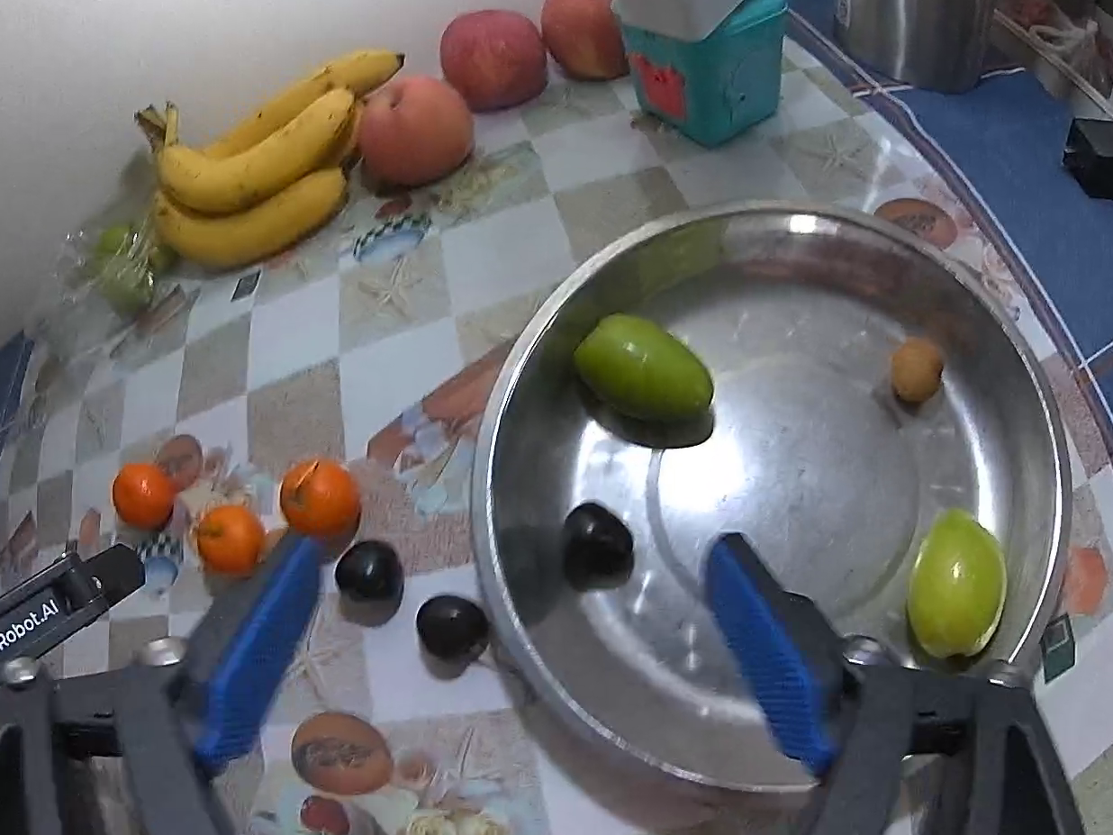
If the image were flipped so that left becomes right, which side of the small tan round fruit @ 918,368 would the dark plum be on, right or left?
Right.
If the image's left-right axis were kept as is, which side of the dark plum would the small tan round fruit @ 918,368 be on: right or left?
Right.
